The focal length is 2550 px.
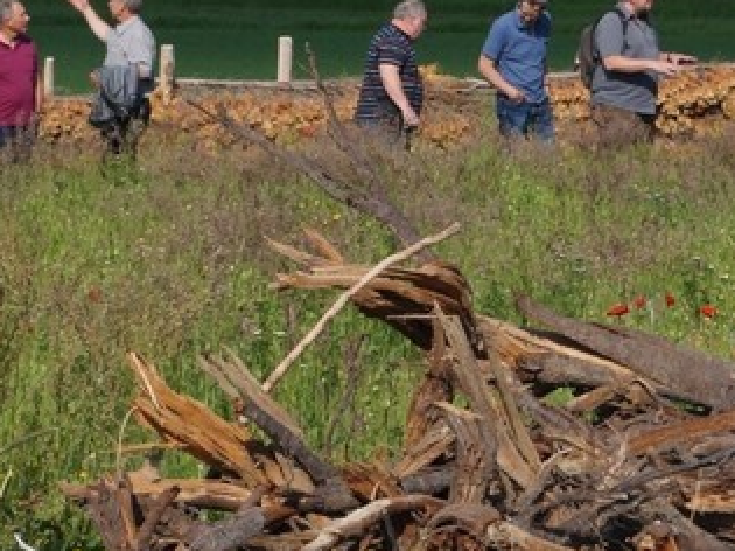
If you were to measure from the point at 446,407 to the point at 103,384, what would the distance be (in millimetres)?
2100

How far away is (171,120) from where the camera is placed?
82.1 feet

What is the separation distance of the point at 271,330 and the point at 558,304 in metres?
1.40

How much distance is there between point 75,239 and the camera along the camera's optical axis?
453 inches

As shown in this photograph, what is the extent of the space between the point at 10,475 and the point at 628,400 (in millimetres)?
1498

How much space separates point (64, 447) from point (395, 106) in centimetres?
923

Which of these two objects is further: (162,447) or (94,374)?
(94,374)

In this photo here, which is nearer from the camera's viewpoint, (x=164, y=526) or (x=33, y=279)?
(x=164, y=526)

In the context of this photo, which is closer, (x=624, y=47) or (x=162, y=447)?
(x=162, y=447)

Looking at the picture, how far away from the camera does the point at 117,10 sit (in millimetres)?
16054

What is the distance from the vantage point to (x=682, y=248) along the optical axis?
35.5ft

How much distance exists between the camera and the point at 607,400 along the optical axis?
553 centimetres

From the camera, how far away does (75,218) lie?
486 inches

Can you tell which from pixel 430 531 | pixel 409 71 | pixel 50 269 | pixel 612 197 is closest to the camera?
pixel 430 531

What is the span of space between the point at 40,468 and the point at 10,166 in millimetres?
7800

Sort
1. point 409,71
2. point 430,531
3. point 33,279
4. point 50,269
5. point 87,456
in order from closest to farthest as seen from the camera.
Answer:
point 430,531 → point 87,456 → point 33,279 → point 50,269 → point 409,71

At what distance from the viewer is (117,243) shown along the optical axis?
11239 mm

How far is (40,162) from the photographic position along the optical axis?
1459 cm

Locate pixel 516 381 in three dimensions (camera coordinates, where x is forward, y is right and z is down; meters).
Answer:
(5.51, 0.32, 0.23)

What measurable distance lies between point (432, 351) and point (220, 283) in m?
4.05

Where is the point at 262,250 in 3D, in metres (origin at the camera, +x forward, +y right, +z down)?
(10.32, -0.42, -0.10)

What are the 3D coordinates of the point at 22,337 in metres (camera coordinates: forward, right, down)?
(6.81, -0.92, 0.16)

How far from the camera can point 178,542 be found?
4.88 metres
